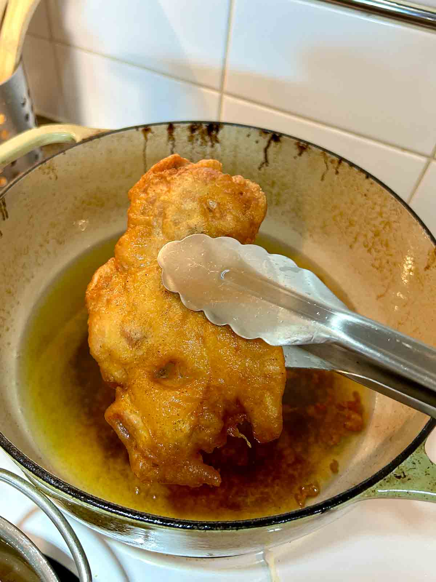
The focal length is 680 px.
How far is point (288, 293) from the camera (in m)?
0.33
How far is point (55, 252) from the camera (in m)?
0.43
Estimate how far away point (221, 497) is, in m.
0.36
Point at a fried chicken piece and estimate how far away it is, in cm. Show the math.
Location: (177, 340)
Edge pixels: (174, 154), (184, 482)
Apparent span = √((184 − 174)² + (482 − 154)²) = 328 px
Real span ≈ 16.0 cm
Distance from the camera = focal length × real span / apparent span = 680 × 16.0 / 328 = 33.2 cm
